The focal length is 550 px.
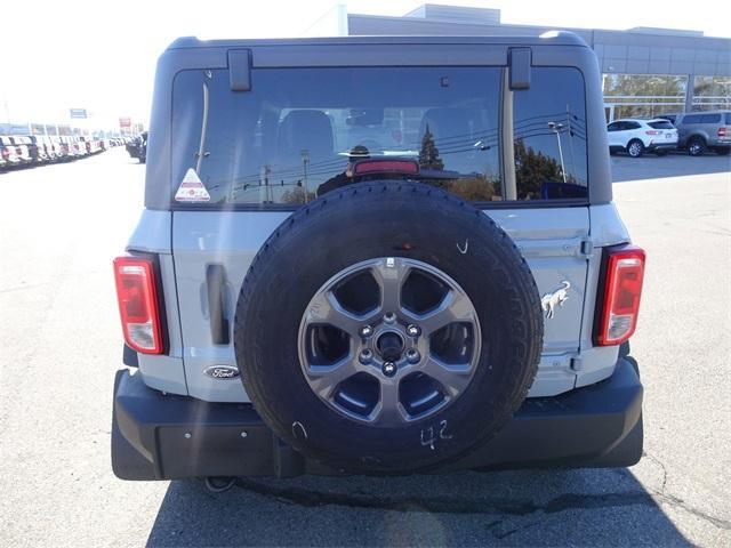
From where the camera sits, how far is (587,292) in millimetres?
2211

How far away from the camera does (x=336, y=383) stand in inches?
76.9

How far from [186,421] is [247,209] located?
2.88 ft

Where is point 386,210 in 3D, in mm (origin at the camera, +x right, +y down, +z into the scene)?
(70, -209, 1798)

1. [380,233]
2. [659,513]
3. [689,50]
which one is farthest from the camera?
[689,50]

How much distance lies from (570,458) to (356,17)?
80.4 ft

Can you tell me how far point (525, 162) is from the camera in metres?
2.22

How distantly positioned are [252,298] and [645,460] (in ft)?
8.19

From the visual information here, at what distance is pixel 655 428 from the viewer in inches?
133

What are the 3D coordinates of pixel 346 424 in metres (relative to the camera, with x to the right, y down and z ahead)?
(-0.07, 0.53, 1.92)

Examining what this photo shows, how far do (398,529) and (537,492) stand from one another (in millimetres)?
781

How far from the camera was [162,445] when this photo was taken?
7.15ft

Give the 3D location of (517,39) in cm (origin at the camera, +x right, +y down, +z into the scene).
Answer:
(62, -95, 221)

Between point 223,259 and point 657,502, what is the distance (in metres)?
2.40

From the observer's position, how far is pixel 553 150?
2.23m

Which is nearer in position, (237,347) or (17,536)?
(237,347)

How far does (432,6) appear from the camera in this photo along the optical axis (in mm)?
26828

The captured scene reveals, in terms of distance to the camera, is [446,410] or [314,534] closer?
[446,410]

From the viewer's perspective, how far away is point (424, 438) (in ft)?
6.30

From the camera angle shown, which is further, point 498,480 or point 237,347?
point 498,480

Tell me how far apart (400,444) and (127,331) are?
118cm

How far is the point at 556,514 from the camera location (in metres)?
2.63

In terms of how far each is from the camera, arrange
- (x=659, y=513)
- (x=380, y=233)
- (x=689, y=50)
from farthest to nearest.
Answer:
(x=689, y=50) → (x=659, y=513) → (x=380, y=233)
